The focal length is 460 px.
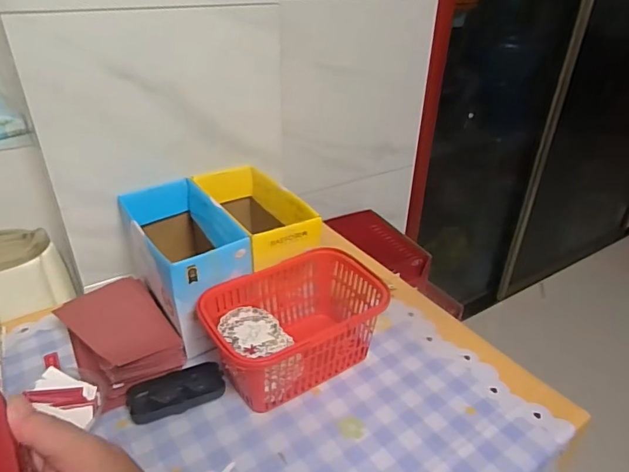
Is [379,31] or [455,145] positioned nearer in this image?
[379,31]

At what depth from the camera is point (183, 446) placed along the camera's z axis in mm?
518

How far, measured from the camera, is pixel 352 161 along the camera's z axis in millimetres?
1149

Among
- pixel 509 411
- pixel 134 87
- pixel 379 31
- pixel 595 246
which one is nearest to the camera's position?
pixel 509 411

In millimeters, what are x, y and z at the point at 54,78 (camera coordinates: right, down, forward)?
(-335, -204, 594)

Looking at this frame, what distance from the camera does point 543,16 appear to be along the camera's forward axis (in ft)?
4.902

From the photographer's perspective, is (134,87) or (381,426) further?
(134,87)

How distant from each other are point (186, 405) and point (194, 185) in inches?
13.35

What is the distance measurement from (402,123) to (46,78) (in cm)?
77.0

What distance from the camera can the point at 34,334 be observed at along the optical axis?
26.05 inches

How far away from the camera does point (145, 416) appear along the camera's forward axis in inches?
21.35

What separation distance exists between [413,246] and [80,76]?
692mm

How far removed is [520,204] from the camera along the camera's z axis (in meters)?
1.807

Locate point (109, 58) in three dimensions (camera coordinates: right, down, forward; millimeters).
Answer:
(-276, -239, 619)

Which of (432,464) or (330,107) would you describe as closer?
(432,464)

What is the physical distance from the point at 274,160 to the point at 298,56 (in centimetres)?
36.3

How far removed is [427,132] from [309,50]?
1.151ft

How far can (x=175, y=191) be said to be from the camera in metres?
0.745

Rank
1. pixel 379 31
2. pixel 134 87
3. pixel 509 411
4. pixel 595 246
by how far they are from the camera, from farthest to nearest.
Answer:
pixel 595 246, pixel 379 31, pixel 134 87, pixel 509 411

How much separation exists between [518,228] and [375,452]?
1502mm

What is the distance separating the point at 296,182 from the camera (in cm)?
114.1

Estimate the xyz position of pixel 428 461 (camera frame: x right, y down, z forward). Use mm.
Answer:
(126, 250, 509)

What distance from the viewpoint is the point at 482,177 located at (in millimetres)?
1650
